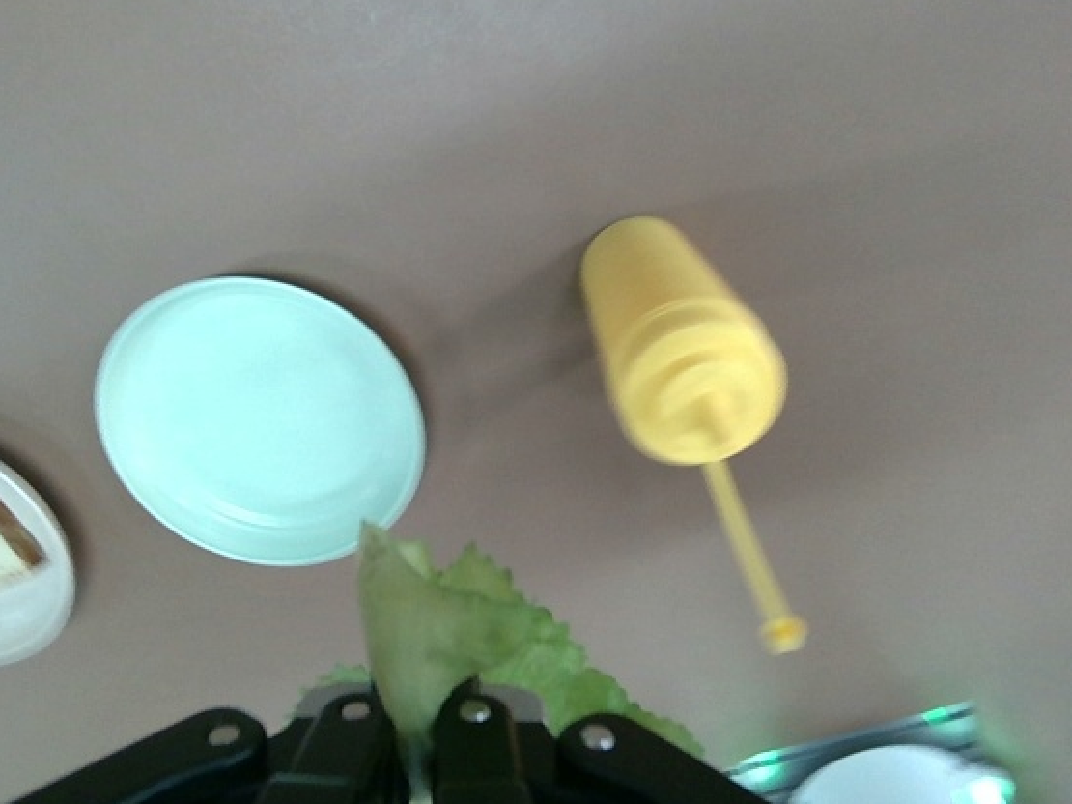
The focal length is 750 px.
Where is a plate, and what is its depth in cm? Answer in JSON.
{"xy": [261, 418], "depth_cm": 47.6}
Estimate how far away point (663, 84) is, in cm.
39.1
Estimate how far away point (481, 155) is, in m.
0.41
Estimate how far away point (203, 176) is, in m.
0.42
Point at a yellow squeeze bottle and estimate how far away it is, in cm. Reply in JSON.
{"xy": [696, 375], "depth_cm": 27.8}
